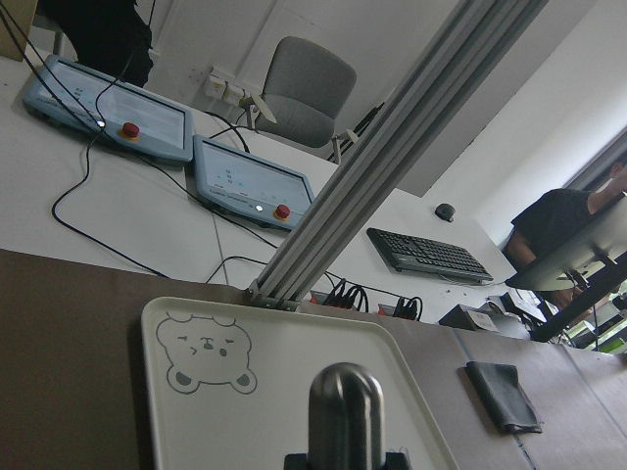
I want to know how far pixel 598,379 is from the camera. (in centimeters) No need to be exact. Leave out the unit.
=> 86
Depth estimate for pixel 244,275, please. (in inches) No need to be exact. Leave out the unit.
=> 28
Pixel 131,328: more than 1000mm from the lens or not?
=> no
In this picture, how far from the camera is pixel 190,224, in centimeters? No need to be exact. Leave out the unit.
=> 75
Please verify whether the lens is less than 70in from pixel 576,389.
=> yes
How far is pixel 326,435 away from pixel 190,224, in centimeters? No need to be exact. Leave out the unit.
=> 66
